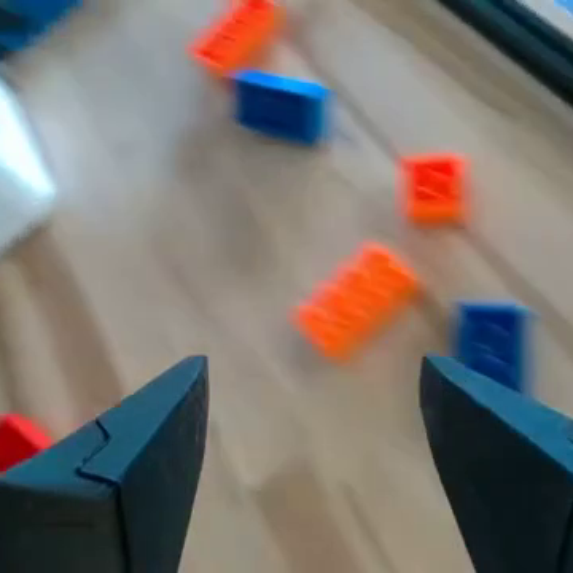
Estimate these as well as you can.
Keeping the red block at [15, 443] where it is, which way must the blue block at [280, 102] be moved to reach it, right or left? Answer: left
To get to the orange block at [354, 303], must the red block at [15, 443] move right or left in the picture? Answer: right
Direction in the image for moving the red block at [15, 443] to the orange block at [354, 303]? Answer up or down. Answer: up
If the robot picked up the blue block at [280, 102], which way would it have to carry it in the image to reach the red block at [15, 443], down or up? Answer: down
